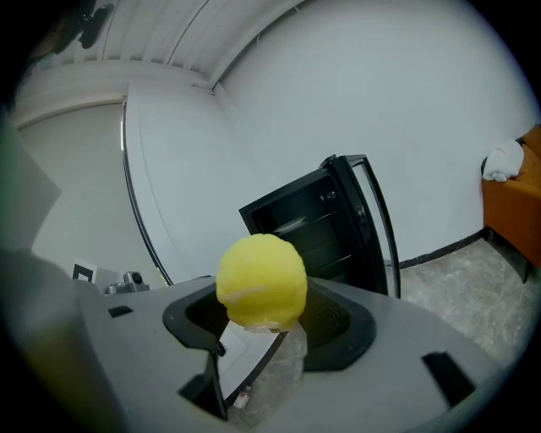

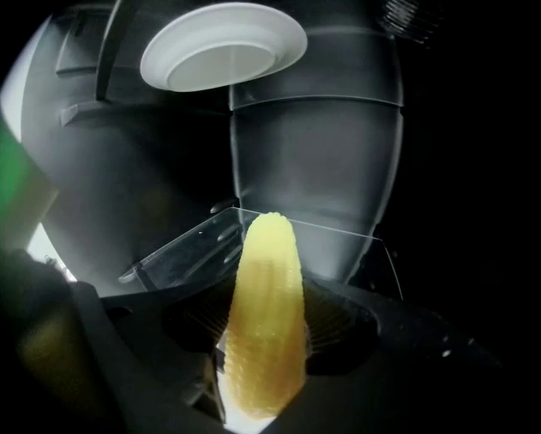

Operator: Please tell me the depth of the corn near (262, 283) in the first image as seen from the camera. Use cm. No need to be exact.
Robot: Roughly 6 centimetres.
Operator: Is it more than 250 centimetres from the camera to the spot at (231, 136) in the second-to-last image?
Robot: No
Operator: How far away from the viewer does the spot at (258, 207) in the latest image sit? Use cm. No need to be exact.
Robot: Close to 27 centimetres.
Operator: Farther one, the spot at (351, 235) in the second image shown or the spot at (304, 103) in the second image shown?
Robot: Farther: the spot at (351, 235) in the second image shown
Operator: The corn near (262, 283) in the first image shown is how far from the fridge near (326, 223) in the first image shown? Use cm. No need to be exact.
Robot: My estimate is 70 centimetres.
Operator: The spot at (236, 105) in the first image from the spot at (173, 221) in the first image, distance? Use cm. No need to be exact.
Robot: Around 138 centimetres.
